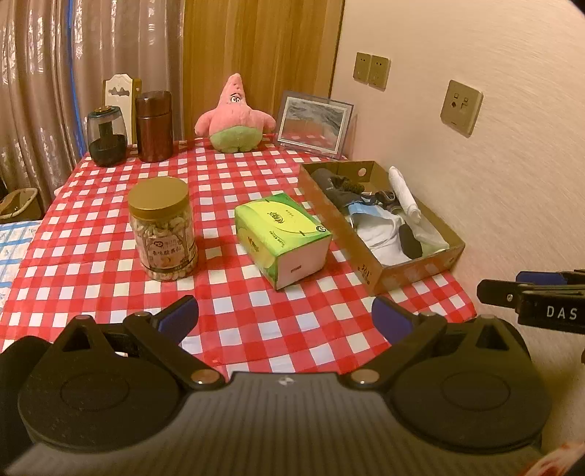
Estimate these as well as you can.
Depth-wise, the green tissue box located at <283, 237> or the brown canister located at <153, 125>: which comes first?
It's the green tissue box.
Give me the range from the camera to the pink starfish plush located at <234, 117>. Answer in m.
Somewhere near 0.699m.
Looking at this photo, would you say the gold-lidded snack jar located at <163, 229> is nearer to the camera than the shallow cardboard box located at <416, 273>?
Yes
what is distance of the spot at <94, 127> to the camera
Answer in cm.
59.0cm, roughly.
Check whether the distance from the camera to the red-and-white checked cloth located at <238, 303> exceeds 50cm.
No
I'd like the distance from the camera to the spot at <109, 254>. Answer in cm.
42.1cm, roughly.
